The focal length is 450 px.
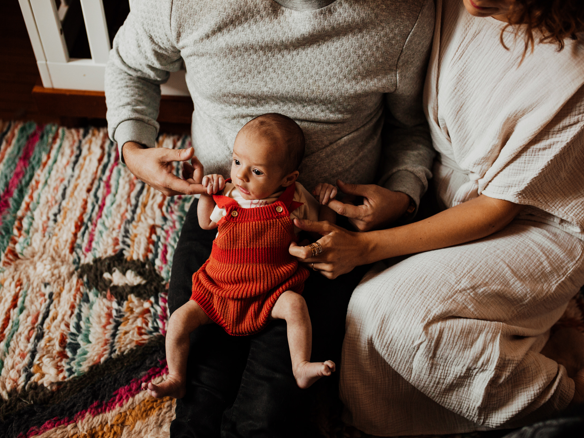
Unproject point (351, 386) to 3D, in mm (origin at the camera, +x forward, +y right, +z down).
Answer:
(916, 120, 341)

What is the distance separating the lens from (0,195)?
4.50ft

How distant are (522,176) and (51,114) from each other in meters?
1.45

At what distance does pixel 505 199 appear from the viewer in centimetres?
87

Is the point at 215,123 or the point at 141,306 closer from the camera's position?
the point at 215,123

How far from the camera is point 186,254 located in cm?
100

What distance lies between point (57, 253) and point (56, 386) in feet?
1.29

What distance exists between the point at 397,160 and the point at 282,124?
1.10 ft

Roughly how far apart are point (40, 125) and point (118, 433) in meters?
1.11

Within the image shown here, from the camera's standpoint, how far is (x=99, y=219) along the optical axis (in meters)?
1.35

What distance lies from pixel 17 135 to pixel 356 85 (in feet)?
4.07

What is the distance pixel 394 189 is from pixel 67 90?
3.63 feet

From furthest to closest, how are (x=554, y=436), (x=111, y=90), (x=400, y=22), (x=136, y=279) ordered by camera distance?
(x=136, y=279), (x=111, y=90), (x=400, y=22), (x=554, y=436)

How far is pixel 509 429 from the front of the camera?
0.98 meters

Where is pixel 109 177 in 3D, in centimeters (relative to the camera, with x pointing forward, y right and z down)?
(146, -59, -14)

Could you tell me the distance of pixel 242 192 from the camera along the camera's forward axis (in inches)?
34.8

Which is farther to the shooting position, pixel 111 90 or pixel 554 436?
pixel 111 90

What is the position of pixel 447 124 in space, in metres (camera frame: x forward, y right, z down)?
(0.93, 0.32, -0.19)

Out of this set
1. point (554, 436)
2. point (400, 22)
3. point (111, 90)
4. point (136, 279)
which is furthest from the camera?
point (136, 279)

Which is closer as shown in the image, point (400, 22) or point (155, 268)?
point (400, 22)

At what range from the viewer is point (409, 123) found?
105 cm

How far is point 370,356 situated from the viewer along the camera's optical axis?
2.94 feet

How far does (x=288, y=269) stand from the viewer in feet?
2.89
